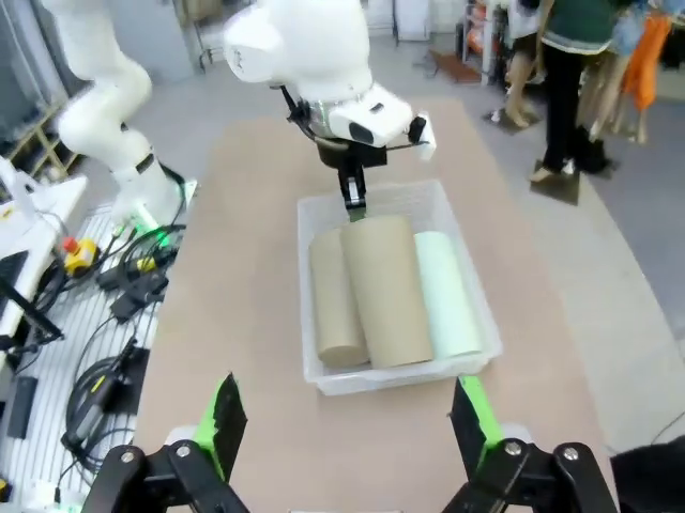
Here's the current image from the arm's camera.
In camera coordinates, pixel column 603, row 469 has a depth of 0.336 metres.
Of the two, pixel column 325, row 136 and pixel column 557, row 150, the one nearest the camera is pixel column 325, row 136.
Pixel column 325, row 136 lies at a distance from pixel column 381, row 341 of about 0.235 metres.
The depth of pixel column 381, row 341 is 0.388 metres.
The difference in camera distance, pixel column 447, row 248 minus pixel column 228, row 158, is -0.335 metres.
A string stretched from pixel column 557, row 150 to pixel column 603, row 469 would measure 1.867 metres.
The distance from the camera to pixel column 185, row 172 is 2.296 metres.
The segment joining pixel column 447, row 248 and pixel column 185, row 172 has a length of 2.249 metres.
